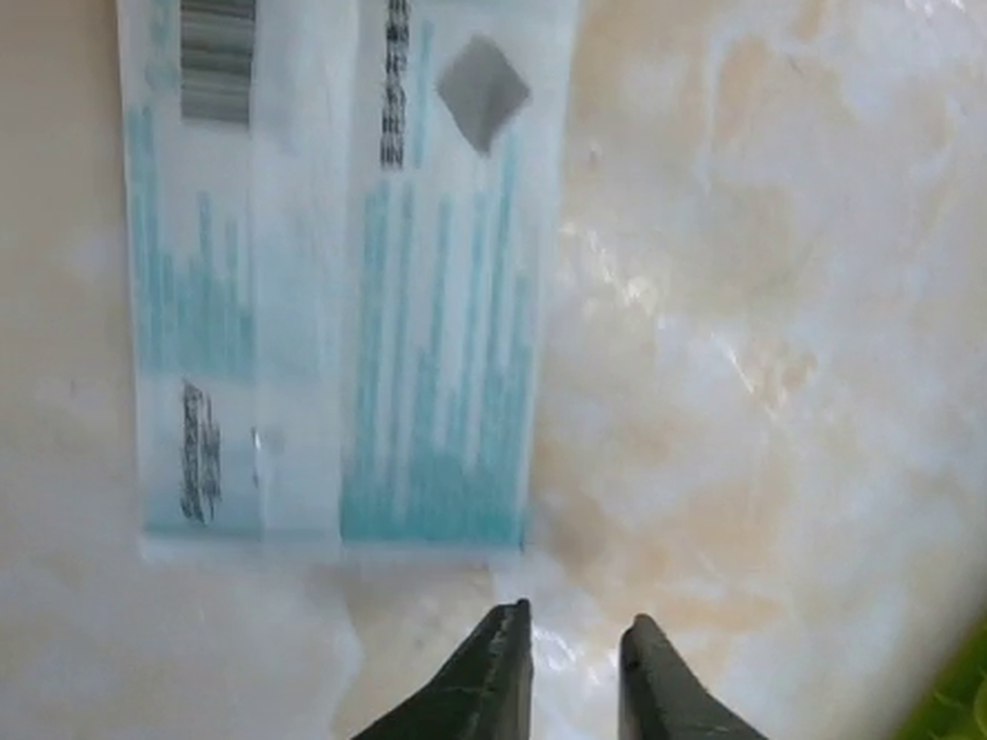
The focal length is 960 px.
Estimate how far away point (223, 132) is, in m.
0.131
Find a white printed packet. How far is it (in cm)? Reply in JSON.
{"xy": [345, 105], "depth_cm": 13.2}
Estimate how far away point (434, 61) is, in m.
0.132
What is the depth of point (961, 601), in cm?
18.0
